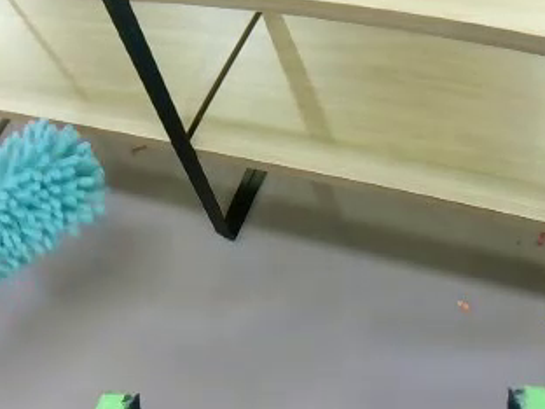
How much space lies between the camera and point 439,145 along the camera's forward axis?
1.672 feet

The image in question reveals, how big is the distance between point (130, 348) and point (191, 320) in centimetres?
7.2

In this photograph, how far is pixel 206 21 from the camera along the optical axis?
2.144 feet

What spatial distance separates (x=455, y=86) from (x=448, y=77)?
0.01m

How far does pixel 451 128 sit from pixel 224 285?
0.950 feet

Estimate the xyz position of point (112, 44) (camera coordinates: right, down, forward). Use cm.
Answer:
(-17.5, -17.5, 66.3)

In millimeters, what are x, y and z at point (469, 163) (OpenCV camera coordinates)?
(159, -34, 494)

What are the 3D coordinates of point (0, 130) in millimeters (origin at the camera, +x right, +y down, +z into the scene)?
(-396, -110, 862)

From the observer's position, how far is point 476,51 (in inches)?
22.05

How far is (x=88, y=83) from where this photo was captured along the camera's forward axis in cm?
63.5

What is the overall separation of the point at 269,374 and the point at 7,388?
29.9 centimetres

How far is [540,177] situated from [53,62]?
1.696ft

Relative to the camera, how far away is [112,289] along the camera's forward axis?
68.4 centimetres

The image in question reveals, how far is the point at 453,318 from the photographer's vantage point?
23.35 inches

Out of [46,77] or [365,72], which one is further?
[46,77]

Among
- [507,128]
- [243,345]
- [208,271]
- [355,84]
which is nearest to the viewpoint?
[507,128]

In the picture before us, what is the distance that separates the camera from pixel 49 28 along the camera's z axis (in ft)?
2.31

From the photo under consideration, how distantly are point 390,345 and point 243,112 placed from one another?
261mm

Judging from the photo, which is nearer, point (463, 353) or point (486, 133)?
point (486, 133)

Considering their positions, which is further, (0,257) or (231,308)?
(231,308)

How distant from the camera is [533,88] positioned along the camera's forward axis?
0.53 m

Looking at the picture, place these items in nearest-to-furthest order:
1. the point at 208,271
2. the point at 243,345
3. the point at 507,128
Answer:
the point at 507,128 < the point at 243,345 < the point at 208,271

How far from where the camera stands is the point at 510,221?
0.47 meters
